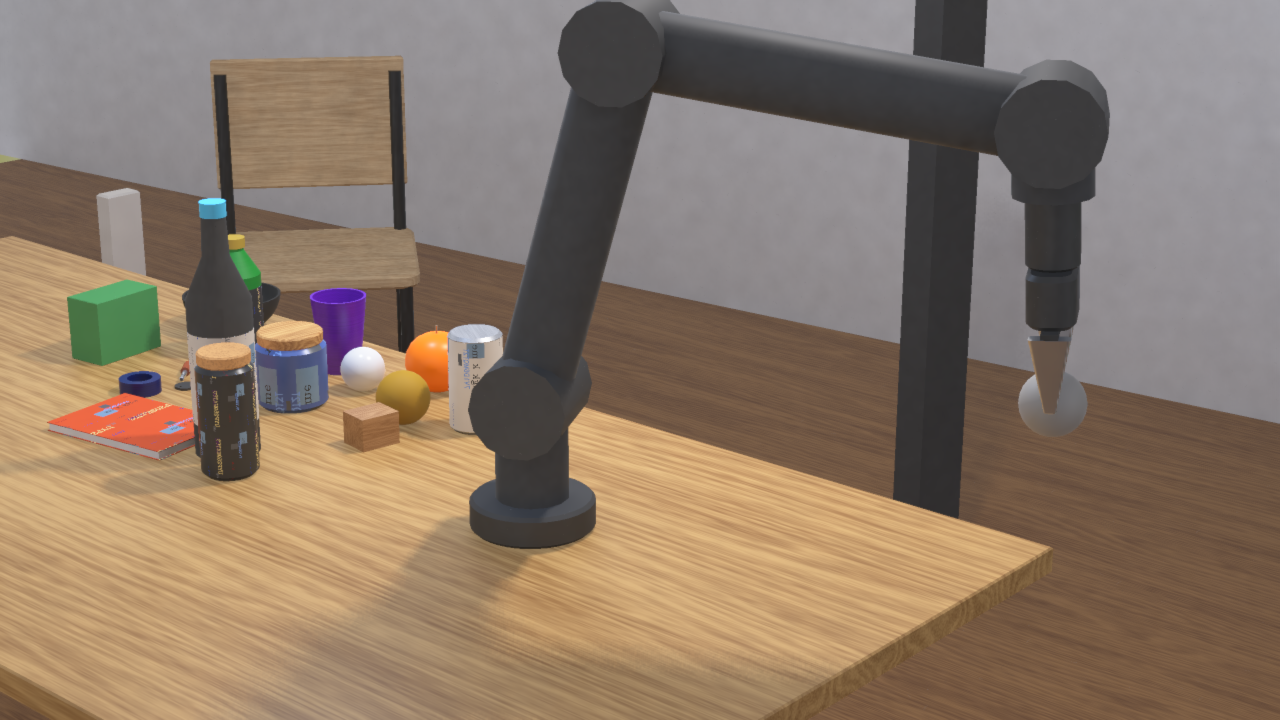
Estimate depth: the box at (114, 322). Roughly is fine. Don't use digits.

Two hundred sixty-seven centimetres

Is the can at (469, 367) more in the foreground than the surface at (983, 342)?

Yes

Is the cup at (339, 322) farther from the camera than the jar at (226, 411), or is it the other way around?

The cup

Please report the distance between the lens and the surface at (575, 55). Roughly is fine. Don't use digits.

One hundred ninety-three centimetres

